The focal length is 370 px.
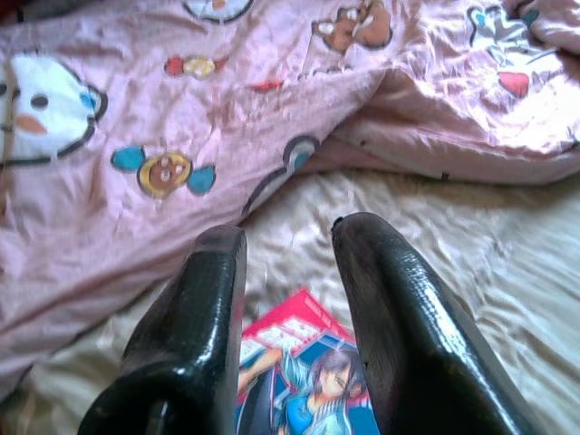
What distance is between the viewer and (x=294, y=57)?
2.239ft

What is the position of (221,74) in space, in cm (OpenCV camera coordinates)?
(-11.3, -24.1, 61.9)

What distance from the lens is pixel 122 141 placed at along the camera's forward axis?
1.589ft

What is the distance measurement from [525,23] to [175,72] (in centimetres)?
72.8

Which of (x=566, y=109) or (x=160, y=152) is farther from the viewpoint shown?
(x=566, y=109)

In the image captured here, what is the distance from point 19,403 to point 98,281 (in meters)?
0.12

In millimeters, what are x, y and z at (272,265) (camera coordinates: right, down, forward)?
(-18, 54, 405)

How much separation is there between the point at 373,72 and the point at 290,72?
0.22 metres

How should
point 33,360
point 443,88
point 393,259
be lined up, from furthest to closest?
point 443,88, point 33,360, point 393,259

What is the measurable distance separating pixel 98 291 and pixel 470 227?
17.18 inches

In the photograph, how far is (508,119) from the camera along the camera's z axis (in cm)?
56.9

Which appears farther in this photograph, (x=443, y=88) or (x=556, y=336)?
(x=443, y=88)

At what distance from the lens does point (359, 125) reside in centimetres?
49.3

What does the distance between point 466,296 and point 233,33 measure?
2.088ft

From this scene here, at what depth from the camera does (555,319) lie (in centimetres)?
38.9

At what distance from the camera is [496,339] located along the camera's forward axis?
1.224 feet

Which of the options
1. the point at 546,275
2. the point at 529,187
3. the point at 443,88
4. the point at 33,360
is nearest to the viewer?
the point at 33,360

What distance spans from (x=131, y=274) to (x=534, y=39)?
0.87 meters

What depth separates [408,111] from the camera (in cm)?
49.4

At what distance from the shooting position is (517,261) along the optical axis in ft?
1.43

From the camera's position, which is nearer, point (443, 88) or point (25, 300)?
point (25, 300)

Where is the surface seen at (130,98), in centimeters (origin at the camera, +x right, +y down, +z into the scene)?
(-23.5, -17.5, 53.9)

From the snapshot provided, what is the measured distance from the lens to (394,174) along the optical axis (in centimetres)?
51.7
